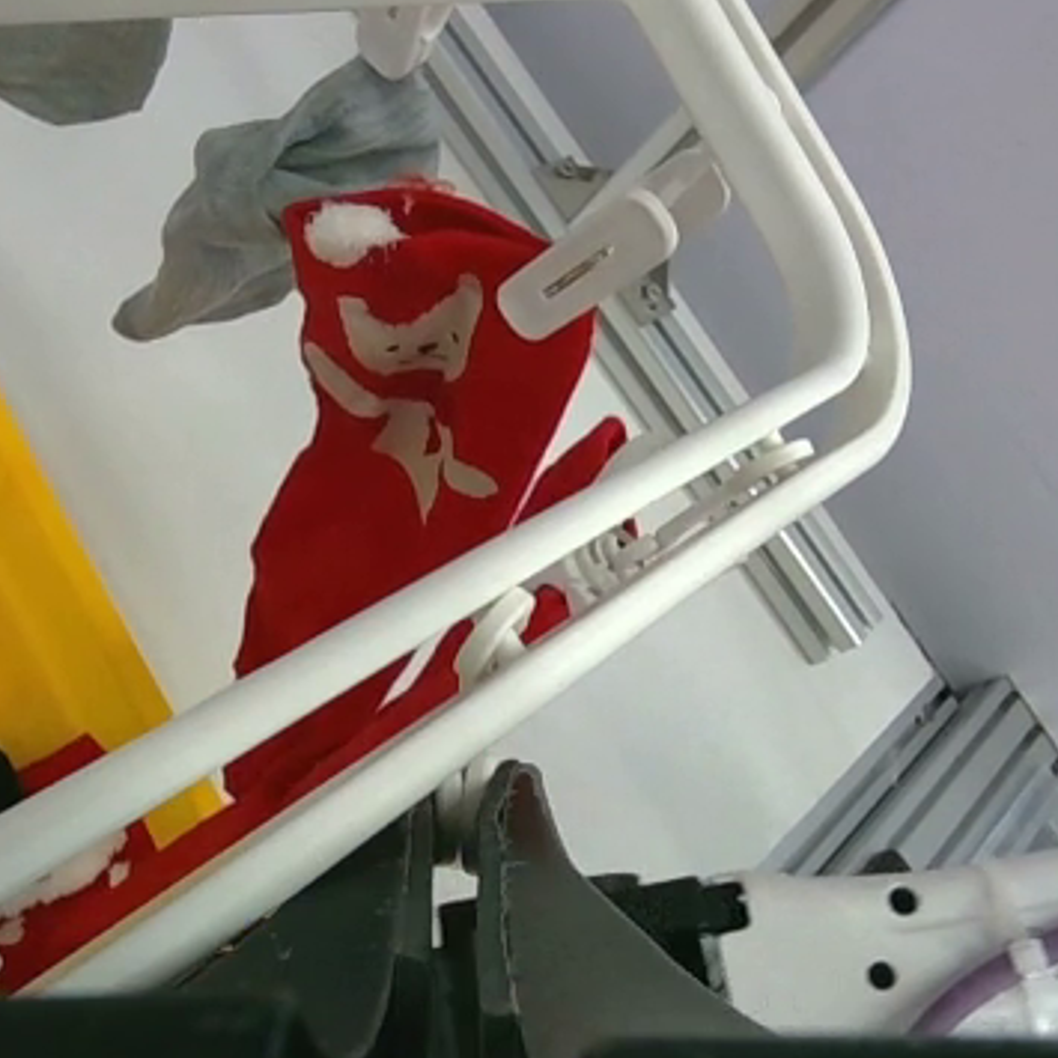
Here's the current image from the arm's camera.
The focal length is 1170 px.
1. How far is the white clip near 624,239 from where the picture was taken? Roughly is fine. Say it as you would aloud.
twenty-two centimetres
